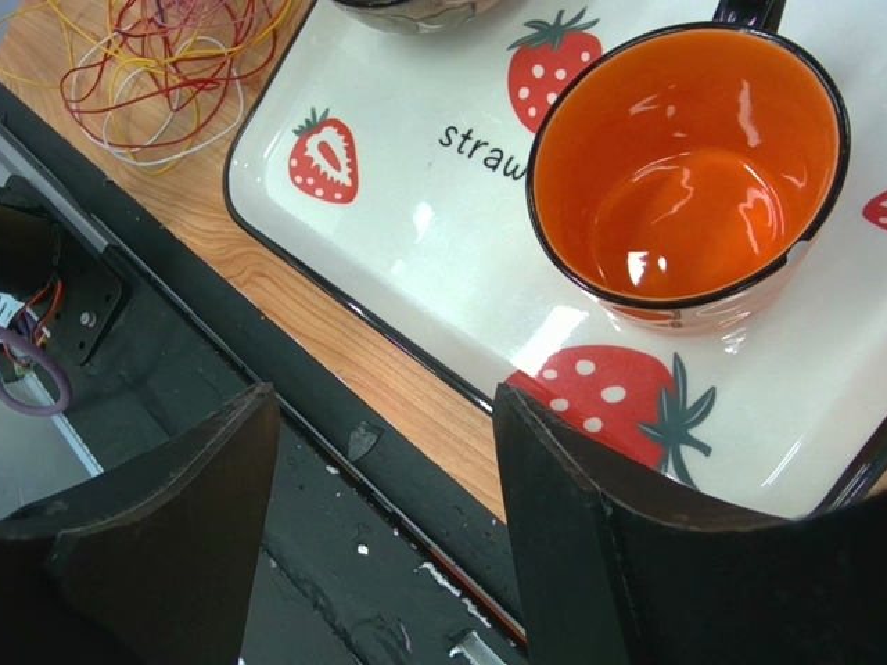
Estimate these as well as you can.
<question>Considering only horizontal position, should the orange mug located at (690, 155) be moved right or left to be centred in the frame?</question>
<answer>Left</answer>
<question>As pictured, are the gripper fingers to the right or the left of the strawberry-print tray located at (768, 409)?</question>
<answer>Left</answer>
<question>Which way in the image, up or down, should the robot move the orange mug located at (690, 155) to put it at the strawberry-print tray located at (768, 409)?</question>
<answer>Down</answer>
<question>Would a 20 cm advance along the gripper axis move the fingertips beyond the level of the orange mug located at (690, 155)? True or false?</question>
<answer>True</answer>
